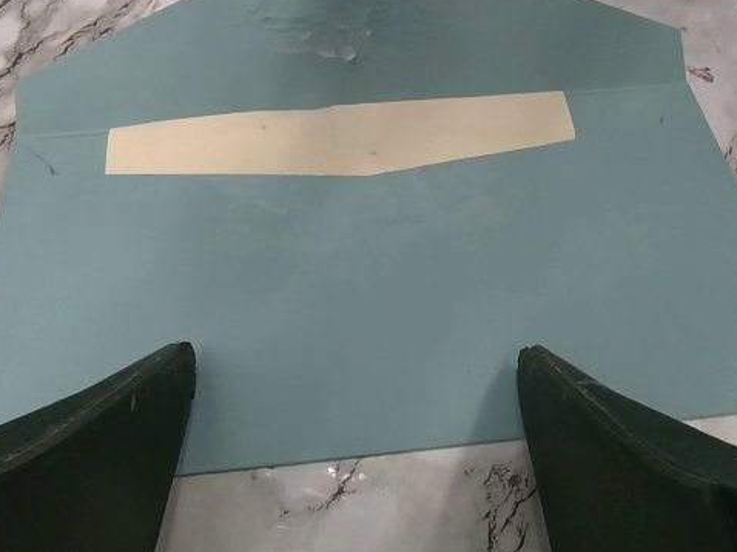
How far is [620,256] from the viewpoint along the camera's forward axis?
168mm

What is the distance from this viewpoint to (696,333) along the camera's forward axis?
0.16 metres

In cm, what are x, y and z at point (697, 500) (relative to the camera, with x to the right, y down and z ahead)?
(3.6, 2.5, 6.5)

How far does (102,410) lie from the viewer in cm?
10.2

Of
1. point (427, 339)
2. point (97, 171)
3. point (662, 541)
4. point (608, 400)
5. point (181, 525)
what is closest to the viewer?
point (662, 541)

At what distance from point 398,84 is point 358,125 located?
0.02 metres

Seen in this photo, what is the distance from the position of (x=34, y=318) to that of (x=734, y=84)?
23.0cm

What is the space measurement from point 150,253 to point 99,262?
0.047 feet

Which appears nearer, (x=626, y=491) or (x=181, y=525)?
(x=626, y=491)

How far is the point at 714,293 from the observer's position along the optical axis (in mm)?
162

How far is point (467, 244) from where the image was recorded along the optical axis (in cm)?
17.1

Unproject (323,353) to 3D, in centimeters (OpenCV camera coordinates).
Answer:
(-1.2, 2.0, 15.6)

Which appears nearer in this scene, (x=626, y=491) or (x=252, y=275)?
(x=626, y=491)

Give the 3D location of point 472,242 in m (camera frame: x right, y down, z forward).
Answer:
(0.030, -0.009, 0.171)

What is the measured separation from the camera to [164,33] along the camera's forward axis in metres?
0.20

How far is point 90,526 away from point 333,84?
14.9cm

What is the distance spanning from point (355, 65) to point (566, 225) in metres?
0.09

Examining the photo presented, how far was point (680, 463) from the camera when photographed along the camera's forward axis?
2.97 inches

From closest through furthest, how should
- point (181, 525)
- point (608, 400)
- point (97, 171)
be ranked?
point (608, 400) < point (181, 525) < point (97, 171)

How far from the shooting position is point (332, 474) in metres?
0.14

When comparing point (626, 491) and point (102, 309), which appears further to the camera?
point (102, 309)

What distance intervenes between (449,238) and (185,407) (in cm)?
8.4

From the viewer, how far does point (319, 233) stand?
17.3 cm
